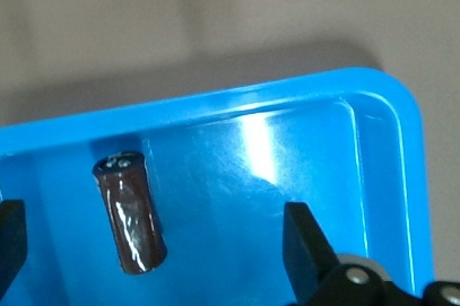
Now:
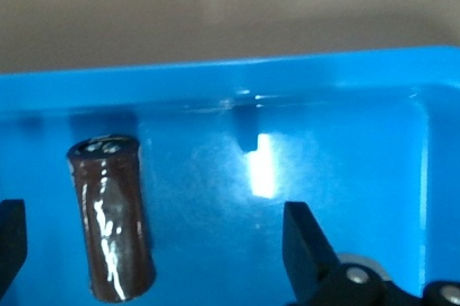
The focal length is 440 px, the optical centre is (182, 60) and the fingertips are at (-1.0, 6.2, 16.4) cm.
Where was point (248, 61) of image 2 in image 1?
[217, 92]
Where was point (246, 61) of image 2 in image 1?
[216, 92]
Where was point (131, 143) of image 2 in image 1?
[138, 158]
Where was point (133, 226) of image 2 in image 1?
[146, 217]
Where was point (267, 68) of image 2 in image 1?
[232, 95]
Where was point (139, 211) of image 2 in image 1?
[149, 206]
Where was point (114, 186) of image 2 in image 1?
[129, 191]
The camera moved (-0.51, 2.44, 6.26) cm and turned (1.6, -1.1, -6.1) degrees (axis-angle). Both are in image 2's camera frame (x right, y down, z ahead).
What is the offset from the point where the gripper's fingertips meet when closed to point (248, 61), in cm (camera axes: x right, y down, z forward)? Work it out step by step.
Match in image 1: (217, 92)
Lens distortion: small
Corrected for the turn = (217, 92) rotated by (-1.6, 1.1, 6.1) degrees = (221, 108)
Parallax in y = 108 - 61 = 47 px
Pixels from centre = 108 - 60 = 48 px
Depth = (focal length · move down - pixels from centre · move ahead) / parallax = (440 · 2.44 - 48 · 6.26) / 47 = (1073.6 - 300.48) / 47 = 773.12 / 47 = 16.4 cm
Right of the camera = (x - centre x) · depth / focal length = (248 - 182) · 16.4 / 440 = 2.5 cm
Down from the camera = (y - centre y) · depth / focal length = (61 - 60) · 16.4 / 440 = 0.0 cm
From the fingertips = (right, down, depth) - fingertips = (2.5, 0.0, 16.4) - (-1.0, 6.2, 16.4) = (3.5, -6.2, 0.0) cm
Between the fingers? no
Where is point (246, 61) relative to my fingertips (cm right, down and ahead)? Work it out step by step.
Match in image 1: (216, 92)
Lens distortion: small
Corrected for the turn = (216, 92) rotated by (-1.6, 1.1, 6.1) degrees = (220, 108)
Parallax in y = 108 - 61 = 47 px
Pixels from centre = 108 - 60 = 48 px
Depth = (focal length · move down - pixels from centre · move ahead) / parallax = (440 · 2.44 - 48 · 6.26) / 47 = (1073.6 - 300.48) / 47 = 773.12 / 47 = 16.4 cm
Right of the camera = (x - centre x) · depth / focal length = (246 - 182) · 16.4 / 440 = 2.4 cm
Down from the camera = (y - centre y) · depth / focal length = (61 - 60) · 16.4 / 440 = 0.0 cm
From the fingertips = (right, down, depth) - fingertips = (2.4, 0.0, 16.4) - (-1.0, 6.2, 16.4) = (3.4, -6.2, 0.0) cm
Between the fingers? no
